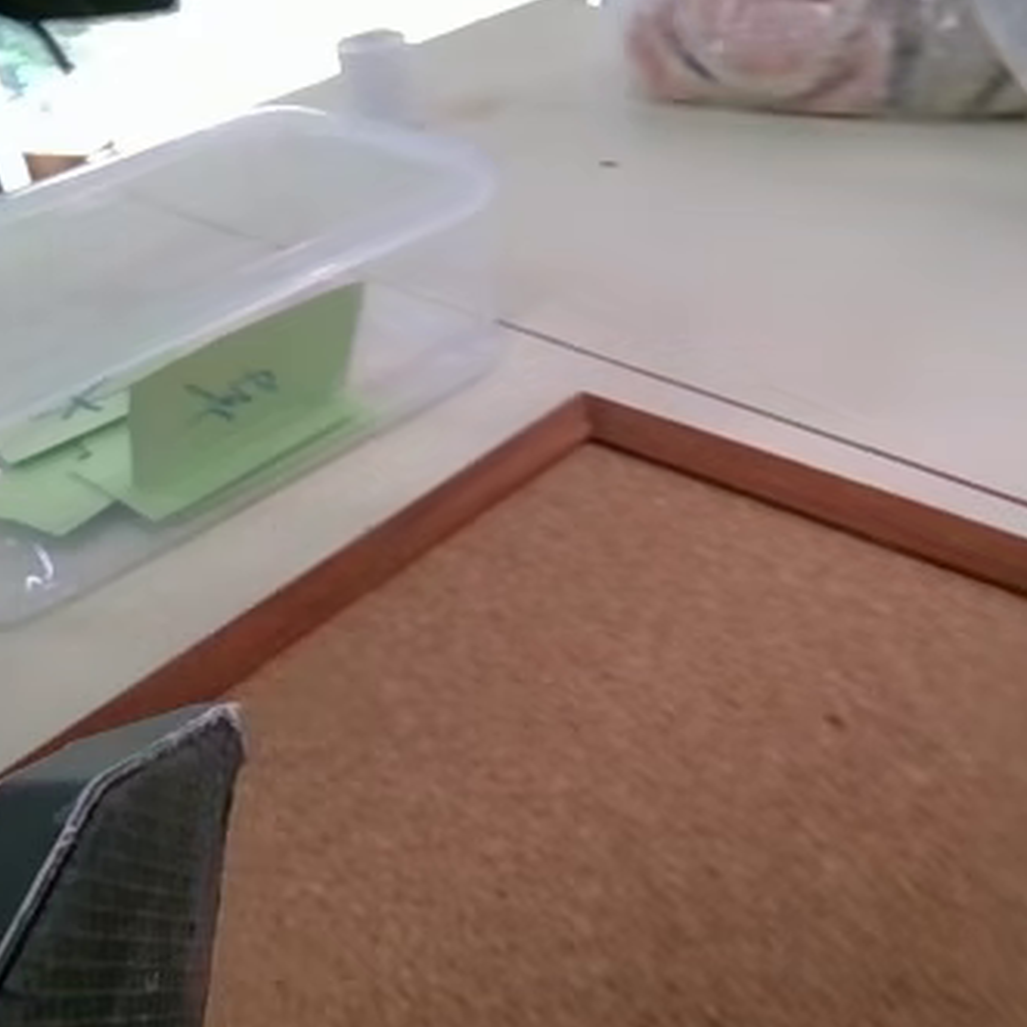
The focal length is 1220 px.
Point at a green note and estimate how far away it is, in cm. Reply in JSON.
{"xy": [268, 380], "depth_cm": 33.9}
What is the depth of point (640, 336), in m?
0.404
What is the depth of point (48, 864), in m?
0.068
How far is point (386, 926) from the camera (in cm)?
21.9
